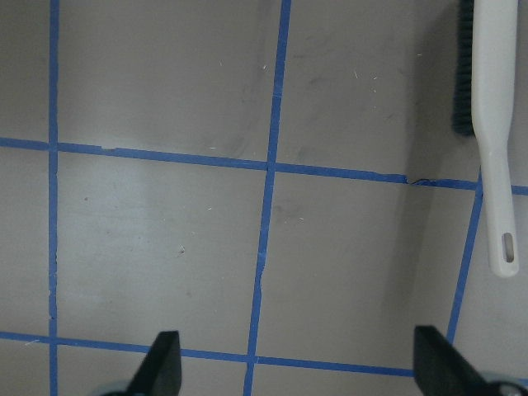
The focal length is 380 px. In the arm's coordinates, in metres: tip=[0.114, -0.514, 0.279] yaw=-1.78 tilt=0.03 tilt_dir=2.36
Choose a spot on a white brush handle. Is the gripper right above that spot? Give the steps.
White brush handle: at (493, 16)
Where the gripper would land: (281, 219)
Offset right in the image ~ 0.198 m
Offset up in the image ~ 0.199 m
Image right, in the arm's axes = (cos(yaw), sin(yaw)) = (cos(-1.78), sin(-1.78)) = (-0.208, -0.978)
Image up, in the arm's axes = (-sin(yaw), cos(yaw)) = (0.978, -0.208)
Move = offset right * image right + offset up * image up = 0.198 * (-0.208, -0.978) + 0.199 * (0.978, -0.208) = (0.153, -0.235) m
New position = tip + move = (0.114, -0.514) + (0.153, -0.235) = (0.267, -0.749) m
Length of the move = sqrt(0.153**2 + (-0.235)**2) = 0.280 m
Lined up (within 0.02 m)? 0.280 >= 0.02, so no
